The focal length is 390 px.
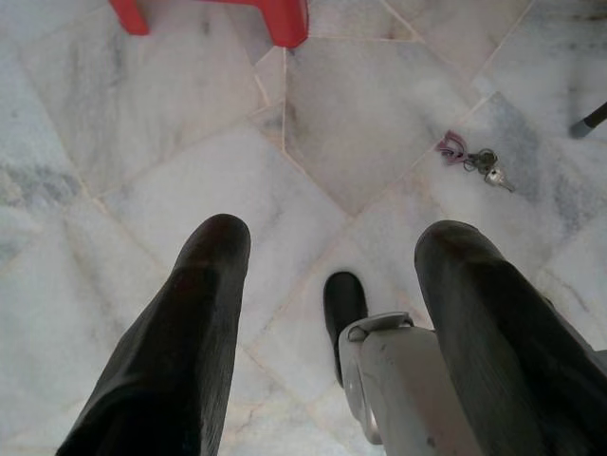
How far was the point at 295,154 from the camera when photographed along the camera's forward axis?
26.60 inches

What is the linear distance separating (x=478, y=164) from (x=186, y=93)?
531mm

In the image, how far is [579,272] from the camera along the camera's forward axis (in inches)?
25.34

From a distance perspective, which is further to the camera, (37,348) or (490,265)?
(37,348)

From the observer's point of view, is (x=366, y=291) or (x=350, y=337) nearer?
(x=350, y=337)

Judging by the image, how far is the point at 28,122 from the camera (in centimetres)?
71.3

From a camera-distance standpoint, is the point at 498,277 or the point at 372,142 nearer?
the point at 498,277

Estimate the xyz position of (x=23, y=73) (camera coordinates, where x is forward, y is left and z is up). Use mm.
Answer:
(720, 523, 285)

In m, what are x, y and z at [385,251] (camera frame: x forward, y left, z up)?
(0.656, -0.140, -0.042)

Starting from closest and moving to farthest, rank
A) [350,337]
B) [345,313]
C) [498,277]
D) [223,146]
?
1. [498,277]
2. [350,337]
3. [345,313]
4. [223,146]

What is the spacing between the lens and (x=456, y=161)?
2.158 ft

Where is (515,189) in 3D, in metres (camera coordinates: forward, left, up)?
(0.654, -0.364, 0.063)

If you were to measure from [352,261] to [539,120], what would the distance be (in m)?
0.405

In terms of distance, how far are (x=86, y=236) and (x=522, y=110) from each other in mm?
801

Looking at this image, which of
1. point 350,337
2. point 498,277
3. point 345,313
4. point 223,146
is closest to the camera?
point 498,277

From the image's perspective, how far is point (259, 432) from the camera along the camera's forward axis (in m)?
0.659

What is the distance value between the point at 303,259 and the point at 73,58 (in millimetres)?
567

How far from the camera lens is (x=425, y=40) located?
0.675 m

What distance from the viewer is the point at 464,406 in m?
0.076

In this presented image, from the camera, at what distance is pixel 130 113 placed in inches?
27.63

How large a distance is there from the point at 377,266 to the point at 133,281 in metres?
0.432

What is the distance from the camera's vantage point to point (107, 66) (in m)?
0.710

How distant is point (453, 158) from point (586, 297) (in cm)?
32.4
